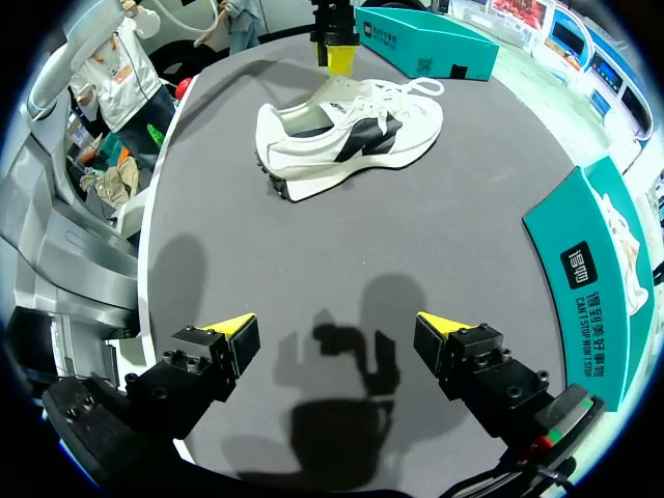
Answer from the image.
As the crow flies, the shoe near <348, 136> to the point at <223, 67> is 787 millimeters.
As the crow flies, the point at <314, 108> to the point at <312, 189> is 108 millimeters.
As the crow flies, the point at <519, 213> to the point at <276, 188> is 373 millimeters.
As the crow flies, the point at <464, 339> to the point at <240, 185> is 339 millimeters.
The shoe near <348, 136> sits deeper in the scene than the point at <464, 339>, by 156 millimeters.
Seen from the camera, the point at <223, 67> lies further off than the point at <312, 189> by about 288 millimeters.
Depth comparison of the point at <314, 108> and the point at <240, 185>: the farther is the point at <240, 185>.
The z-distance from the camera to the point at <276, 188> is 294 millimeters.
